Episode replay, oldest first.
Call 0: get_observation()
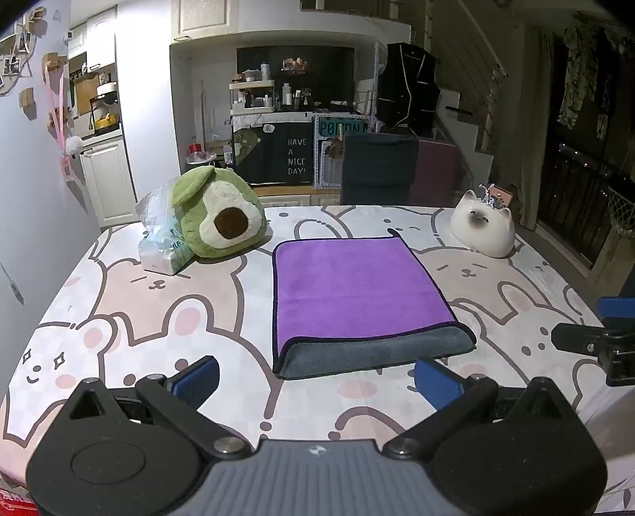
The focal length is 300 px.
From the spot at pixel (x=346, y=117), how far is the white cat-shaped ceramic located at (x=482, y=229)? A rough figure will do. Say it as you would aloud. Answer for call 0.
one hundred seventy-four centimetres
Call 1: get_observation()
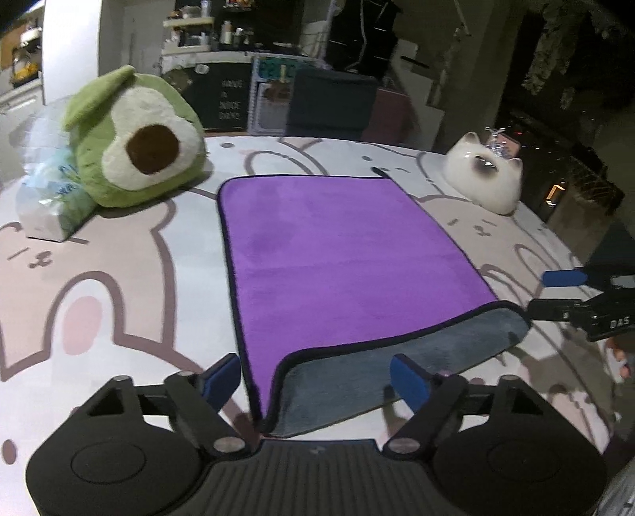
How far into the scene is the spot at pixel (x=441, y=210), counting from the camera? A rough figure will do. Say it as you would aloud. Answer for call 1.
forty-four centimetres
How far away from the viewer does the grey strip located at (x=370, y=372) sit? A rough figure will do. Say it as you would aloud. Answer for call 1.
twenty centimetres
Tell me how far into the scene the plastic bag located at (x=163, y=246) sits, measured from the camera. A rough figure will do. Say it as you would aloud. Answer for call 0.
fifty centimetres
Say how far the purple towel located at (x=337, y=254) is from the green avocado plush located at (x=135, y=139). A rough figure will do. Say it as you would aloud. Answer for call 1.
twenty-seven centimetres
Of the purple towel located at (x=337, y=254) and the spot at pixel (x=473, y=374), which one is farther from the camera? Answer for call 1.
the purple towel located at (x=337, y=254)
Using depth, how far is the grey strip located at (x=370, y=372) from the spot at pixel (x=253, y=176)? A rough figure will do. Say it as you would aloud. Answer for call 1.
thirty-one centimetres
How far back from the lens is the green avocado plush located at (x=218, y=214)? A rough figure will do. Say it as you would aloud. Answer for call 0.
fifty-three centimetres
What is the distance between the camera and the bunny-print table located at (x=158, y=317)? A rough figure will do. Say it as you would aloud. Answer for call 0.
forty-four centimetres
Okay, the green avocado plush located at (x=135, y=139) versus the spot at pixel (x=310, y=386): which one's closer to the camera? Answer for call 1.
the spot at pixel (x=310, y=386)
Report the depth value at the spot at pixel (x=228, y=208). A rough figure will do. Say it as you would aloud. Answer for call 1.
thirty-three centimetres
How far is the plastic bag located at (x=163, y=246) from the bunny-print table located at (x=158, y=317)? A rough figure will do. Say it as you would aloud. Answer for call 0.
fourteen centimetres
